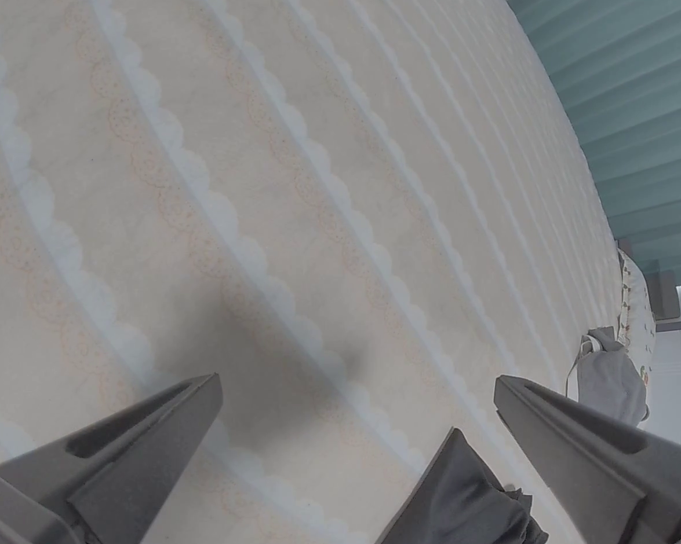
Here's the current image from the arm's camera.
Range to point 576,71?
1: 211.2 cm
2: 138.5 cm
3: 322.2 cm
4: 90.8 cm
4
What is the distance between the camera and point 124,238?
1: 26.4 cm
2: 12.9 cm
2
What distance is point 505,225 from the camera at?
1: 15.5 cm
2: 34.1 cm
2
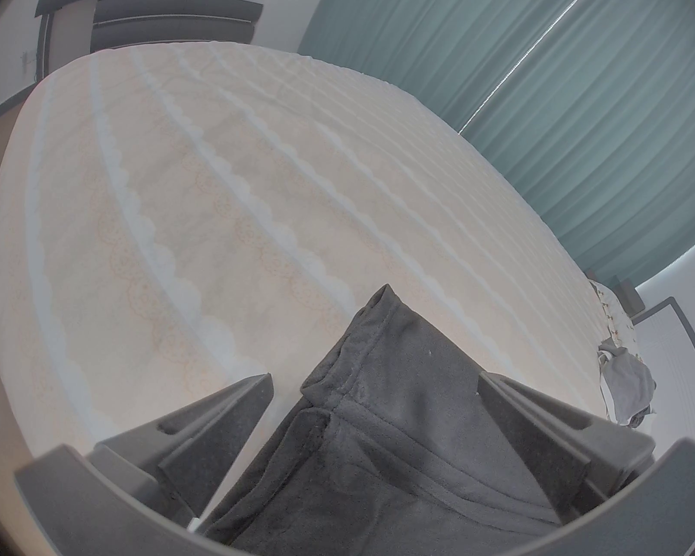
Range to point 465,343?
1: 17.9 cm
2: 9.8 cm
1
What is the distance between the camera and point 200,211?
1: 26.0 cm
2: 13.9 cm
2
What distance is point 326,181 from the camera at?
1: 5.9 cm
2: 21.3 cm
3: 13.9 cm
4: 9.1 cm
2
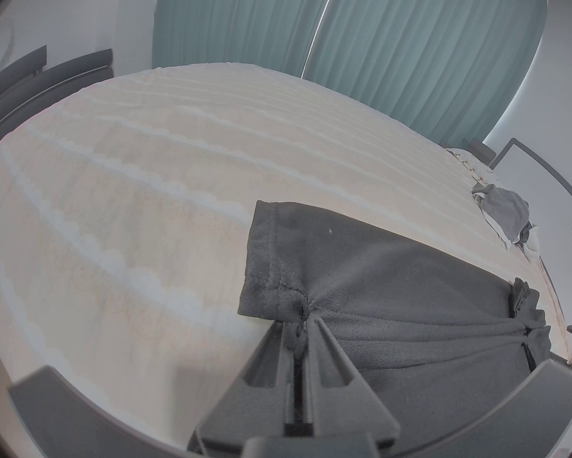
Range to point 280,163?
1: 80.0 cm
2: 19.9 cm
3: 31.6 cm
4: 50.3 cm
2
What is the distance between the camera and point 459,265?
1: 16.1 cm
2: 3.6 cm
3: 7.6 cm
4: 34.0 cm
1
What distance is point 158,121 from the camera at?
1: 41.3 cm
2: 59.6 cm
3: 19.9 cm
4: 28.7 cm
3
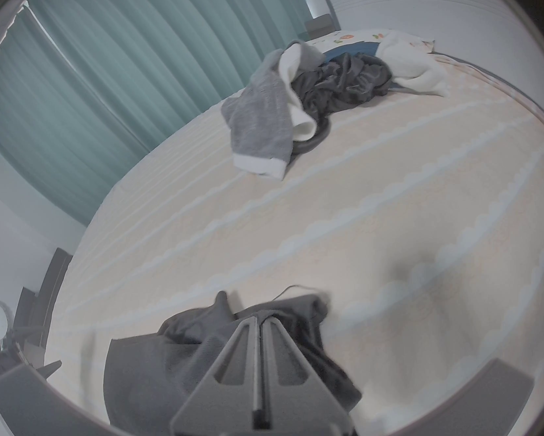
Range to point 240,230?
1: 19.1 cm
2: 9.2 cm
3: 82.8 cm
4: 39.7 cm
1
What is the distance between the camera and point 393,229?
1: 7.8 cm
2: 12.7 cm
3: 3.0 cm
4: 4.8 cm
2
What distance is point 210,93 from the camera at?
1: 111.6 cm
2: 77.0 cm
1
